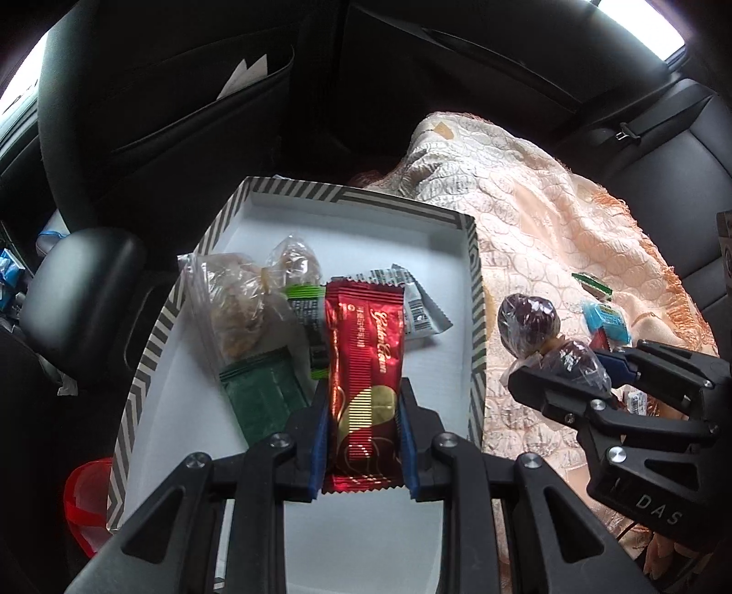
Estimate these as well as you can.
<question>Does the red foil bar fit in 6.5 cm of space side to side?</question>
<answer>yes</answer>
<question>Is the flat dark green packet near column 261, row 393 or the white printed packet near column 412, row 302 the nearer one?</question>
<answer>flat dark green packet</answer>
<question>Which object, the striped box or the red foil bar, has more distance to the camera?</question>
<answer>striped box</answer>
<question>How far back from the lens is the green-and-black packet near column 311, row 320? Measure in centimetres. Digits only.</question>
<answer>16.5</answer>
